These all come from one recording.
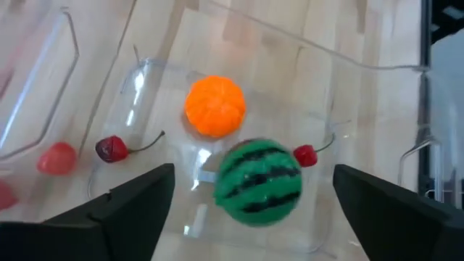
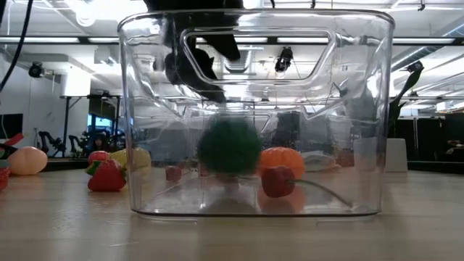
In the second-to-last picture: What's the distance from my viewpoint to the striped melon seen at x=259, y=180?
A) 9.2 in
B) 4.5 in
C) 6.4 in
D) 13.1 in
C)
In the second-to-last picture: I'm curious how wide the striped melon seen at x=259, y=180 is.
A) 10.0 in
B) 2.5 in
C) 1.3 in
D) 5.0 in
B)
